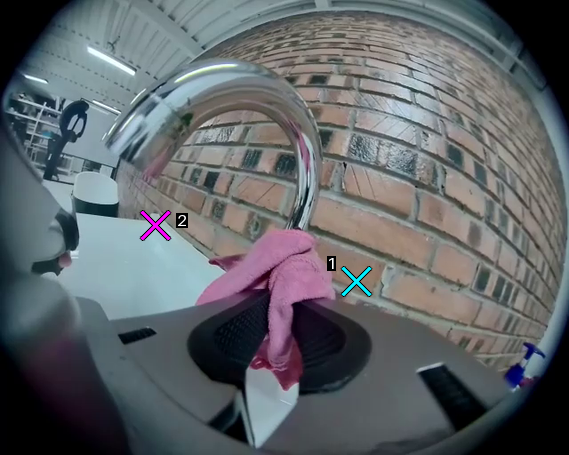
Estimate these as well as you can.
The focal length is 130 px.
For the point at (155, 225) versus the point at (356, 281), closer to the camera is the point at (356, 281).
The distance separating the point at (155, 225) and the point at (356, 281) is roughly 56.2 cm.
